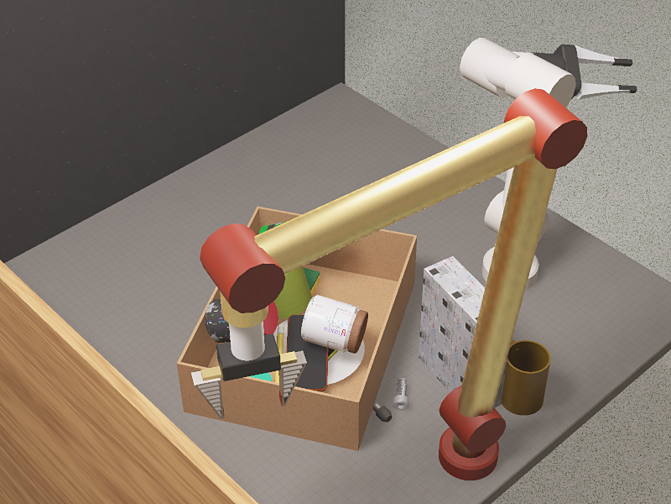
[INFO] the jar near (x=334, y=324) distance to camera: 1.9 metres.
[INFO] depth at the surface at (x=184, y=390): 1.9 metres.
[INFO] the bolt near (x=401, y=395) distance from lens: 1.9 metres.
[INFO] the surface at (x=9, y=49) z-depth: 2.0 metres.
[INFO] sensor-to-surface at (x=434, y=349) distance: 2.0 metres.
